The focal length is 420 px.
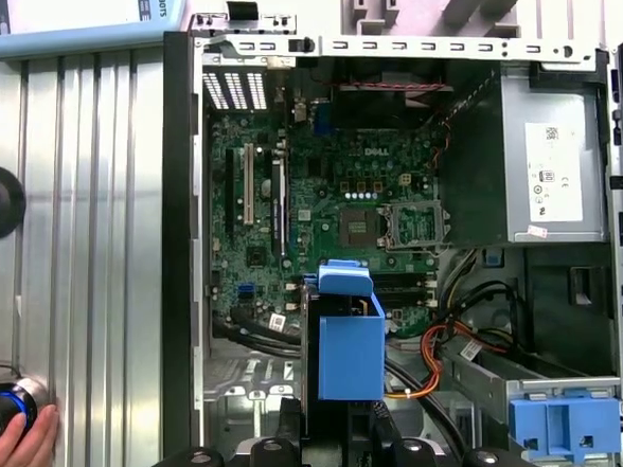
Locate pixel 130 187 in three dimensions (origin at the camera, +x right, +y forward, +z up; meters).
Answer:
(-0.201, 0.466, 0.050)

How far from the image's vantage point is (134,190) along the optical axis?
18.33 inches

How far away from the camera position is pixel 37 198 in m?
0.461

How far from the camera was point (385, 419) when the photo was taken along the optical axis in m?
0.126

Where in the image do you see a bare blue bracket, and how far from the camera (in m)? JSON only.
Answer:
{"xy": [566, 424], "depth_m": 0.301}

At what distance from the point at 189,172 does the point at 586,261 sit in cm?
34.2

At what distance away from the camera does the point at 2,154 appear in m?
0.463

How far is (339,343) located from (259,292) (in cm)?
33.1

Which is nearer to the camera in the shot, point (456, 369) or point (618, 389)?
point (618, 389)

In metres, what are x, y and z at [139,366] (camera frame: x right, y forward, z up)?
(-0.188, 0.450, -0.146)

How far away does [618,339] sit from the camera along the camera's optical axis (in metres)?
0.313

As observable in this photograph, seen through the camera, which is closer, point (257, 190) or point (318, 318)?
point (318, 318)

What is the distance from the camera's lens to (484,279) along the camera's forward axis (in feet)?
1.536

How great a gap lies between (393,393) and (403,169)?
0.775ft

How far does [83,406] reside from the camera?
0.446 m

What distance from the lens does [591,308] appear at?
0.324 metres

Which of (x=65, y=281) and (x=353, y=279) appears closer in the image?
(x=353, y=279)

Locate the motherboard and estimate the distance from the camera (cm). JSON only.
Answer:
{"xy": [323, 221], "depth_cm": 45.7}

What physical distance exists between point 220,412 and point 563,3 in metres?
0.626
